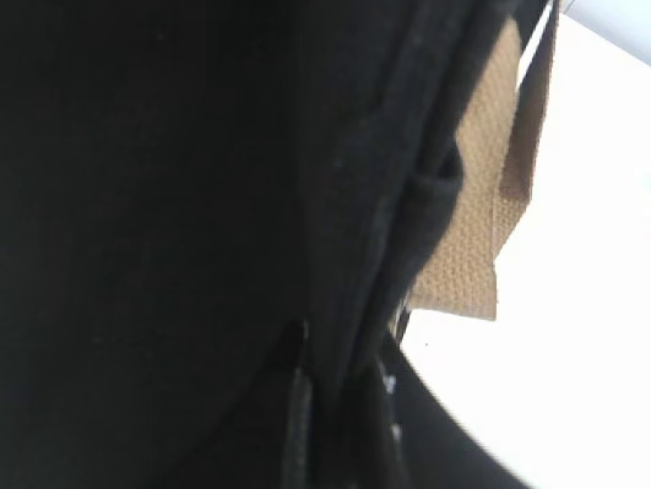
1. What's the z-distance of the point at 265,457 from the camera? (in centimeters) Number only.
7.5
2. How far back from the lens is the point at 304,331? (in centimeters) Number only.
11.2
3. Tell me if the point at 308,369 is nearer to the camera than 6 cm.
no
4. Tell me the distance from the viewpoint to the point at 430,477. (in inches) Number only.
2.8
